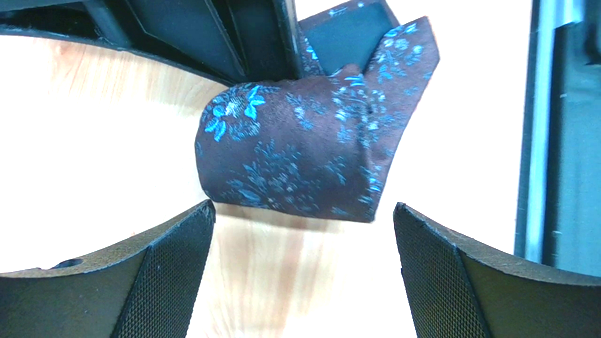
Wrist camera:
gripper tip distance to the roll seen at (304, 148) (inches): 2
